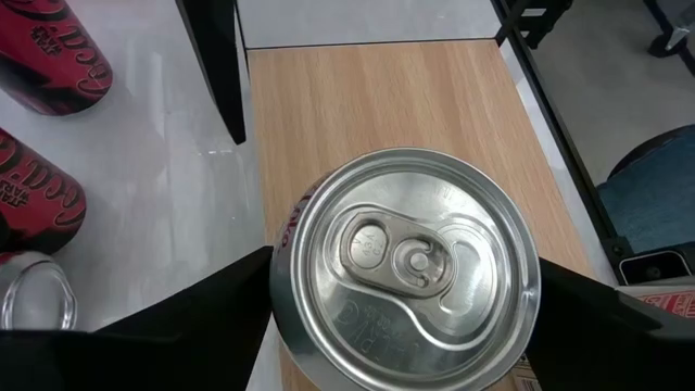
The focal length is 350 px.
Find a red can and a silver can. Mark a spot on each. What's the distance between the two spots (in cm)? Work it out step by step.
Red can: at (57, 76), depth ≈ 22.3 cm
Silver can: at (406, 273), depth ≈ 7.9 cm
Difference in the image plane ≈ 22.2 cm
Depth difference = 22.3 − 7.9 = 14.4 cm
Distance = √(difference in the image plane² + depth difference²) = √(22.2² + 14.4²) = 26.5 cm
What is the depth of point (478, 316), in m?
0.08
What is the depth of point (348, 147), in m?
0.23
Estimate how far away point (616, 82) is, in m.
1.46
